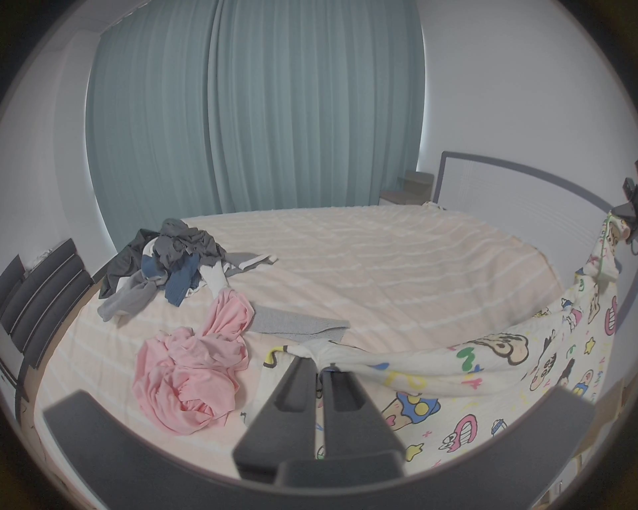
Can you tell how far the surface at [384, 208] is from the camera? about 41.5 inches
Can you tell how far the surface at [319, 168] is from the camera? about 48.6 inches
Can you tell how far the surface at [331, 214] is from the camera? about 38.5 inches
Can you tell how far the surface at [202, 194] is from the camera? about 46.5 inches
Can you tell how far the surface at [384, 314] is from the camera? about 14.2 inches
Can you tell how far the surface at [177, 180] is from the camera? about 43.0 inches
